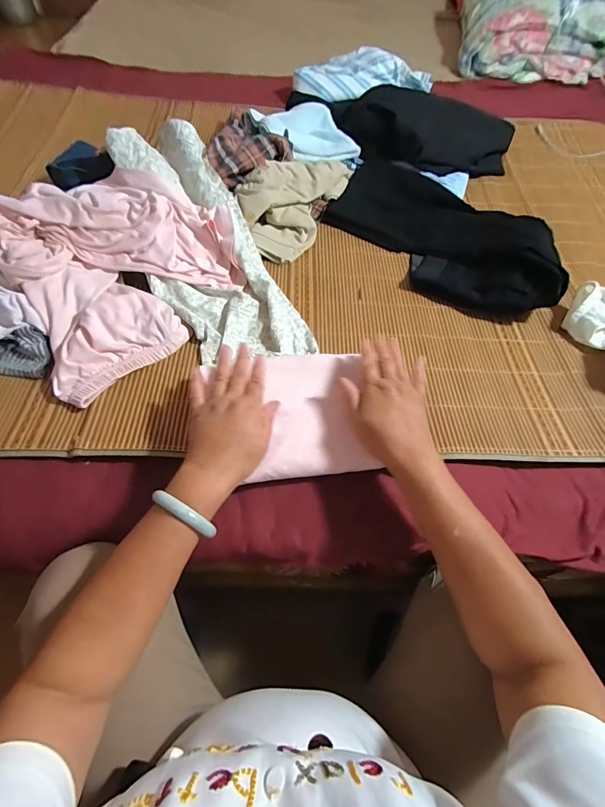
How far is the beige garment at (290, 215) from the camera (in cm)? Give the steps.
Opposite edges: (234, 190), (344, 190)
True span ~ 21.8 cm
Span in pixels = 344 - 234 = 110 px
Focal length ~ 370 px
Depth = focal length * true span / span in pixels = 370 * 21.8 / 110 = 73.3 cm
